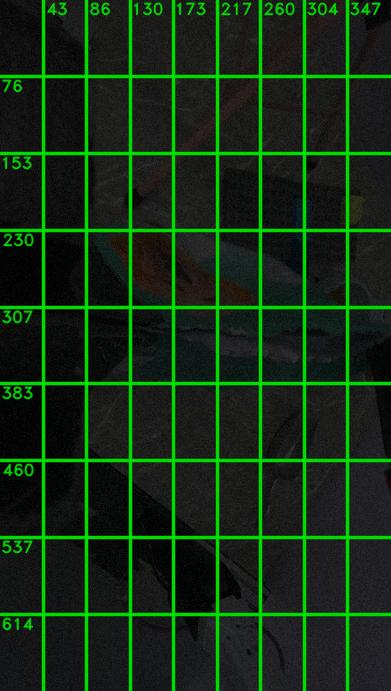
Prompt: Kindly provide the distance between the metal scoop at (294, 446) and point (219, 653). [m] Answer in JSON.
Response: {"answer_m": 0.351}

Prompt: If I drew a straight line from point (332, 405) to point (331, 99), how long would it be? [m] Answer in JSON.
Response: {"answer_m": 0.564}

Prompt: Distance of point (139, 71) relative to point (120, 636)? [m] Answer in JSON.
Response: {"answer_m": 0.843}

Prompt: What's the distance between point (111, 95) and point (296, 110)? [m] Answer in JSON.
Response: {"answer_m": 0.236}

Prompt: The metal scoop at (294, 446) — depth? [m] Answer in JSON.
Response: {"answer_m": 0.674}

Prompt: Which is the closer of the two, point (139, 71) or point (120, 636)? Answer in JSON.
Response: {"answer": "point (139, 71)"}

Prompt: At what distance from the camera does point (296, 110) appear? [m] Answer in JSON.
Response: {"answer_m": 0.448}

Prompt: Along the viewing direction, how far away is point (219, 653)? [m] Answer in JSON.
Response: {"answer_m": 0.416}

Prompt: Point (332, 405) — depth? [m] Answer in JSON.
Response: {"answer_m": 0.729}

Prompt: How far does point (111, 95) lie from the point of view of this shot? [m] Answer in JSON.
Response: {"answer_m": 0.435}

